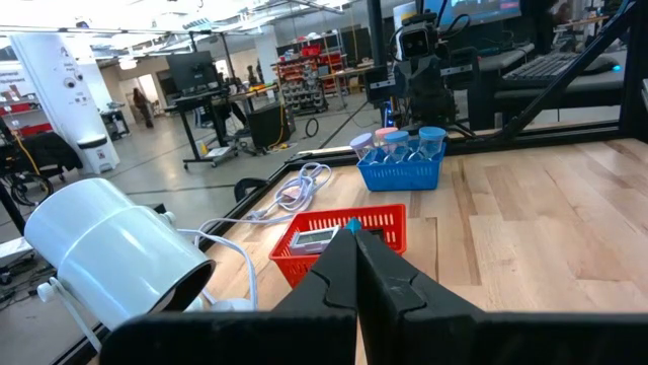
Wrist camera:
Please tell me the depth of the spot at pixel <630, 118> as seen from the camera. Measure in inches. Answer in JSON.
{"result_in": 24.0}
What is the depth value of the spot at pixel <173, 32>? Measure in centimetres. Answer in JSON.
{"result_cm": 490.3}
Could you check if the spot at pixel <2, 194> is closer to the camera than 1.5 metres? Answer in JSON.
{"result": false}
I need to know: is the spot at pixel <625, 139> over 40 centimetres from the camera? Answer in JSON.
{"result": true}
